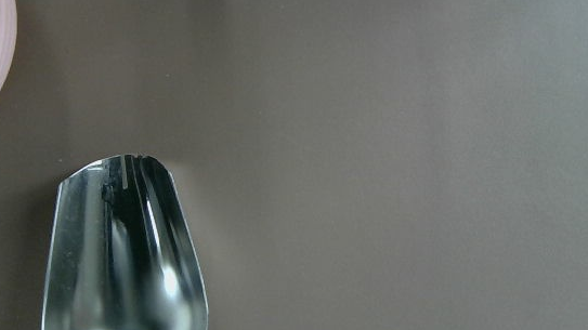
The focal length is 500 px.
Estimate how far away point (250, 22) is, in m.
0.331
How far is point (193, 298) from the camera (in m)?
0.303
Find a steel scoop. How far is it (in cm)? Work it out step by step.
Location: (126, 312)
Endpoints: (48, 265), (198, 265)
Apparent span = 198 - 48 = 150 px
Physical span ~ 8.9 cm
Distance from the camera = focal length * physical span / apparent span = 500 * 8.9 / 150 = 29.7 cm
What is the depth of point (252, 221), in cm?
33.3
